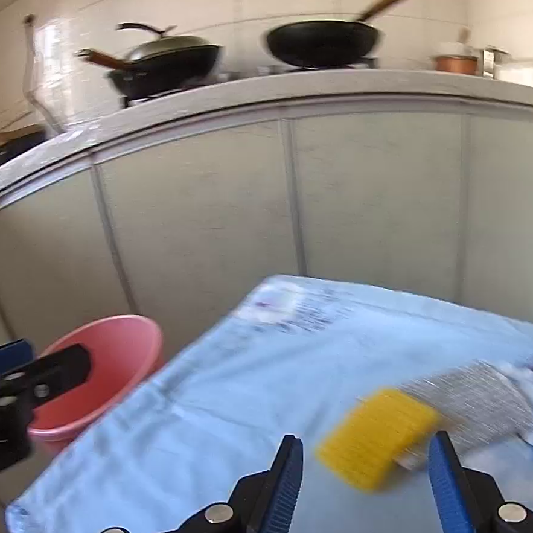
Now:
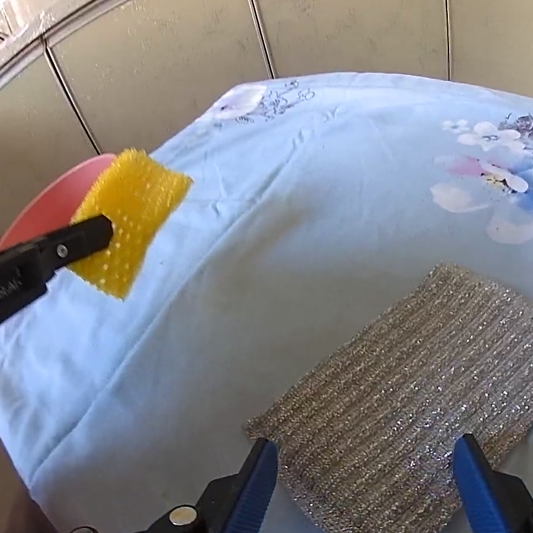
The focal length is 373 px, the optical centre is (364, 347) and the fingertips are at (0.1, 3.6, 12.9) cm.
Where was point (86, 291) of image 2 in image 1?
[137, 488]
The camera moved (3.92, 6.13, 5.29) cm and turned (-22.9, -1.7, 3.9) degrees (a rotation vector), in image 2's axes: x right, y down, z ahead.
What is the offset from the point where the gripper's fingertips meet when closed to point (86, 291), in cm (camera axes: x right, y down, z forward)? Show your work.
Same point in image 1: (137, 488)
Lens distortion: too large to triangulate
Depth by eye ≈ 21.4 cm
Right of the camera ≈ -20.4 cm
Down from the camera ≈ -4.1 cm
From the fingertips = (right, down, depth) − fingertips = (-20.4, -4.1, 21.4) − (0.1, 3.6, 12.9) = (-20.5, -7.7, 8.5) cm
Is that point where the fingertips would close? no
